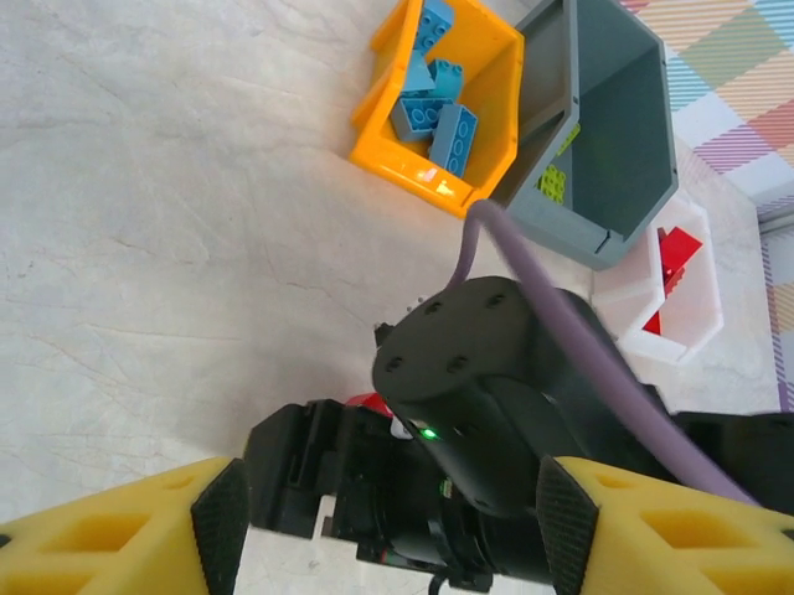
Considering the container seen at (x=480, y=42) and the light blue lego seen at (x=455, y=129), the object closer to the gripper's fingertips is the light blue lego.
The vertical direction in the image that takes the gripper toward the blue brick seen at (x=414, y=117) is up.
best vertical move in the frame to get closer to the small blue lego seen at (x=417, y=77): up
The correct sideways move for the gripper to avoid the blue brick seen at (x=414, y=117) is to the left.
Compared with the small blue lego seen at (x=417, y=77), the jaws are further to the left in the image.
